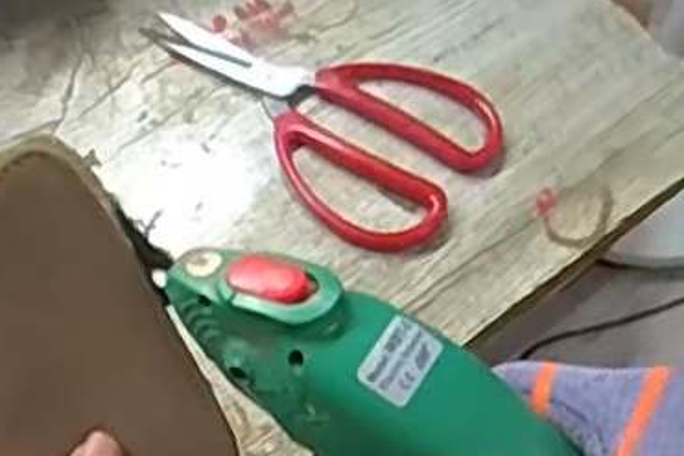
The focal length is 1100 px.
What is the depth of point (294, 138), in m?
0.553
